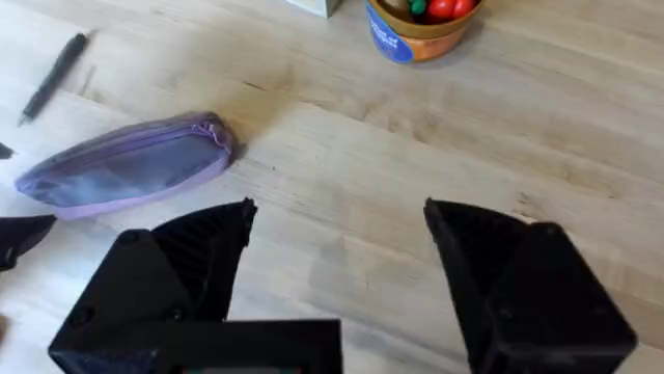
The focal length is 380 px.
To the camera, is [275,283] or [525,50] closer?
[275,283]

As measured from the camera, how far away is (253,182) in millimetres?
468

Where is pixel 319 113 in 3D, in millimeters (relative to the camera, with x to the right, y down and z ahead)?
(-22, -86, 483)

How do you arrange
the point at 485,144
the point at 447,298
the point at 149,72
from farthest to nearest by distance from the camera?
the point at 149,72 → the point at 485,144 → the point at 447,298

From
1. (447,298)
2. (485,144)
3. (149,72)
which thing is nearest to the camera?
(447,298)

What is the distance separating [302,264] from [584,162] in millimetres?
359

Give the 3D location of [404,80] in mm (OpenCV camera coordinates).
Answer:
(87, -130, 489)

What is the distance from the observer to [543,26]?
500 mm

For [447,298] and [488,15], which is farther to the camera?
[488,15]

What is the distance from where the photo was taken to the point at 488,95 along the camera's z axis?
1.577 ft

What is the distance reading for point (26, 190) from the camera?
393mm

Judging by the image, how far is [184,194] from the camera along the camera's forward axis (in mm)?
469

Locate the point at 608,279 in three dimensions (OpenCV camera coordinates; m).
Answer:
(0.306, 0.111, 0.427)

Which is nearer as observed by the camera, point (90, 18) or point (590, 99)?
point (590, 99)

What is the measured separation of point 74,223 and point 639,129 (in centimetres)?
70.3

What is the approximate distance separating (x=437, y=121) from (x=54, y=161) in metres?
0.42

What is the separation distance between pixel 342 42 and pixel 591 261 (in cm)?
40.1

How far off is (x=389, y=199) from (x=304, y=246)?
0.380 feet

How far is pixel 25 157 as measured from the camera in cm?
48.7

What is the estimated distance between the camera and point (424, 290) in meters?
0.43

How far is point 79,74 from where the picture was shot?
0.51 metres

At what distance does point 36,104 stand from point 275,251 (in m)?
0.37

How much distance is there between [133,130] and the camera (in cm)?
40.0
